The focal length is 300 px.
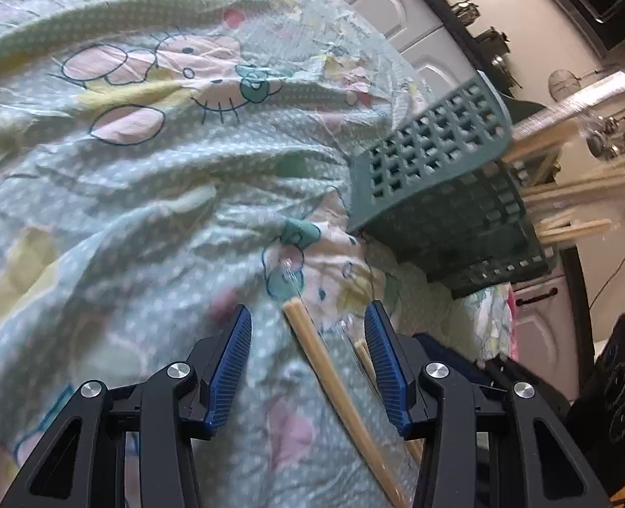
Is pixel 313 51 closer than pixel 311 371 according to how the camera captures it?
No

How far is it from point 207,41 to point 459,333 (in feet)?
1.089

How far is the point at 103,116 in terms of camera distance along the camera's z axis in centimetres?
10.0

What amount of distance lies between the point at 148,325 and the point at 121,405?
36 mm

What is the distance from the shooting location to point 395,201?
17.4 cm

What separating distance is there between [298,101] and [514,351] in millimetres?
550

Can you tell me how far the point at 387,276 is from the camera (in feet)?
0.662

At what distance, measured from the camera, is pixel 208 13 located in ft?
0.525

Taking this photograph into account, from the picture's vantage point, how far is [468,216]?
0.580 feet

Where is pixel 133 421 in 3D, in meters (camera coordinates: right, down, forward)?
(-0.048, 0.046, 0.063)

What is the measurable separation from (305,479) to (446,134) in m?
0.203

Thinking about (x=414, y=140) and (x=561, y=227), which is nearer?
(x=414, y=140)

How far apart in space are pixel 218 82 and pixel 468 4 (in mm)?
1294

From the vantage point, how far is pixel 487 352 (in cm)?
33.1

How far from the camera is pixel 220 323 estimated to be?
0.116 meters

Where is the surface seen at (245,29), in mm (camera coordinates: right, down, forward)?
(-51, -176, 188)

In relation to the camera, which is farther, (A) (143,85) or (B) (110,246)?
(A) (143,85)

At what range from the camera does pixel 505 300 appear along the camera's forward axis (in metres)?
0.440

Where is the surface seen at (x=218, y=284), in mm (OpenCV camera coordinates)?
(-38, 13, 120)

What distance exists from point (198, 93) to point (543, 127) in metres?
0.180

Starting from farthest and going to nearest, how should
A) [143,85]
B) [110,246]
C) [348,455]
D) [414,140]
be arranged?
[414,140] → [348,455] → [143,85] → [110,246]

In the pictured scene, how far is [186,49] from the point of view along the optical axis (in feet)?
0.466

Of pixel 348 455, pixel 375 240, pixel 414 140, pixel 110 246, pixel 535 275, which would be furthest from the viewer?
pixel 535 275
